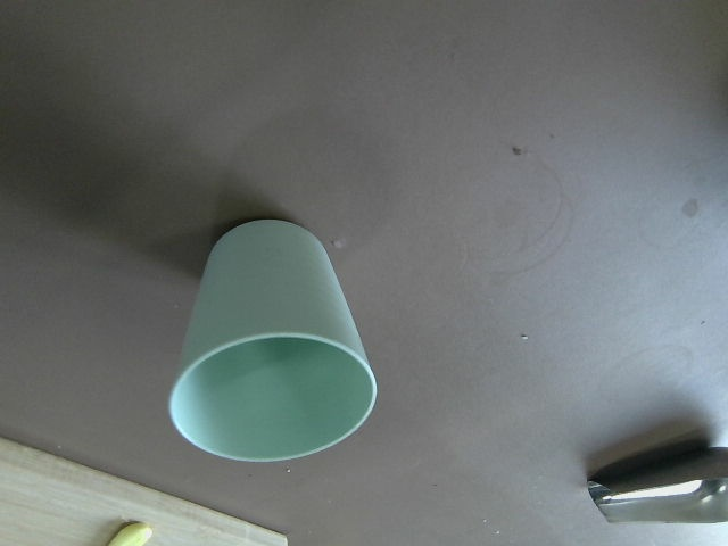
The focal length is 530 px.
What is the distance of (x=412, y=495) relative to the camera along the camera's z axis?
44.9 cm

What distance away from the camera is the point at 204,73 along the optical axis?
19.4cm

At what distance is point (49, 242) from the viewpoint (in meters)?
0.232

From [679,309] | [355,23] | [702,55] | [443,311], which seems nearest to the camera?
[355,23]

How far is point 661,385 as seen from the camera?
0.393 metres

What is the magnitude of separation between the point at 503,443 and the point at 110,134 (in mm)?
350

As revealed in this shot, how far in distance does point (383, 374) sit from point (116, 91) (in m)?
0.217

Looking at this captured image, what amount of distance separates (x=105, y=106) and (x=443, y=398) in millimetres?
267

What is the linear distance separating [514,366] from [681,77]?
19.5cm

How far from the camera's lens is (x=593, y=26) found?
0.673 ft

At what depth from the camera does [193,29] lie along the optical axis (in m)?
0.184

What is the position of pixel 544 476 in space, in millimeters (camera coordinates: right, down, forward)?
(158, 181, 464)

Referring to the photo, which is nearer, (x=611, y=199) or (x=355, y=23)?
(x=355, y=23)

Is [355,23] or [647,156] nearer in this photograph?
[355,23]

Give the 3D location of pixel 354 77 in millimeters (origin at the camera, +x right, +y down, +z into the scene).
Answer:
(-4, -75, 204)

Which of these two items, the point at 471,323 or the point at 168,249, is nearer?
the point at 168,249

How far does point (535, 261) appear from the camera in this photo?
286 millimetres

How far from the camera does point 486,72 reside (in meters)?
0.211

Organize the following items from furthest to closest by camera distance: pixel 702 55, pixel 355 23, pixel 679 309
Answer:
pixel 679 309 > pixel 702 55 > pixel 355 23

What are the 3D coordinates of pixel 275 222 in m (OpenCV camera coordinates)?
(-0.040, -0.022, 0.237)

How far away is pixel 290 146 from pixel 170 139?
1.87 inches

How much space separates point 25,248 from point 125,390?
0.353 feet

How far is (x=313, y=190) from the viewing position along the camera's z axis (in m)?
0.235
